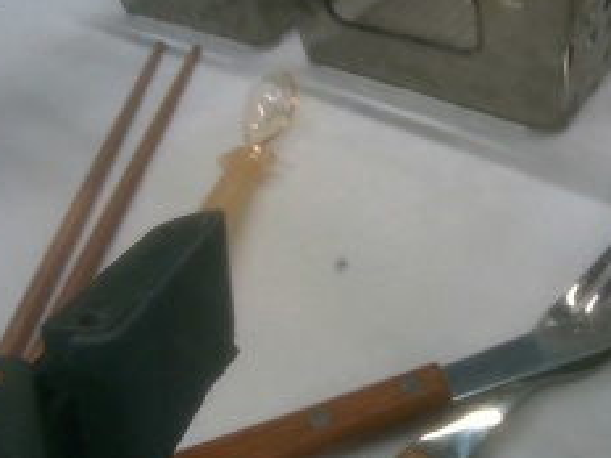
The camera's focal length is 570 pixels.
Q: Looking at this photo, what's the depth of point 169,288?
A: 76 millimeters or so.
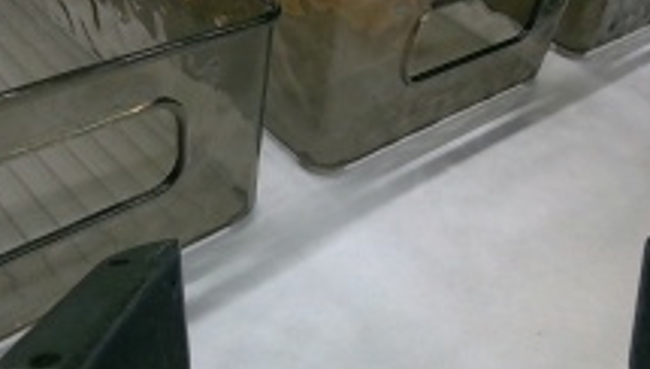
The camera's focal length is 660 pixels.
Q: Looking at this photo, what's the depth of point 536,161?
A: 280 millimeters or so.
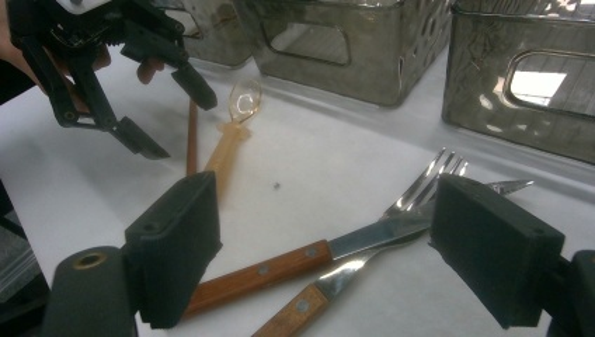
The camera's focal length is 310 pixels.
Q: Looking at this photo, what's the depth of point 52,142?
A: 325 millimeters or so.
